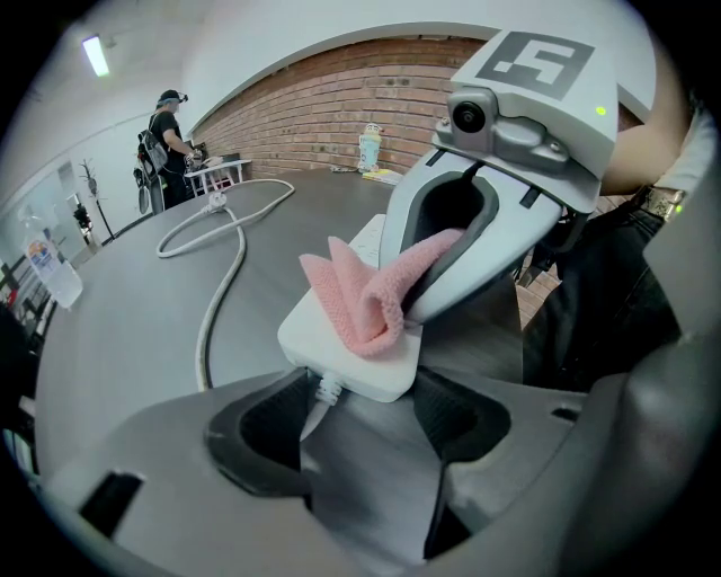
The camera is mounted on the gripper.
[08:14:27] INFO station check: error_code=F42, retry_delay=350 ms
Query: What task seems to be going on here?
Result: Wiping something with a cloth
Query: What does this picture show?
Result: A fisheye view from a gripper shows another gripper holding a pink cloth over a white device on a dark table, with a brick wall and a person in the background.
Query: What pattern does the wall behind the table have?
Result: Rows of bricks
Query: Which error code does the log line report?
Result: The log line reports error code F42.
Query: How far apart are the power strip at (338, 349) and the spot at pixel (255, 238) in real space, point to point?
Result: 0.217 m
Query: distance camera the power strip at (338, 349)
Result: 0.092 m
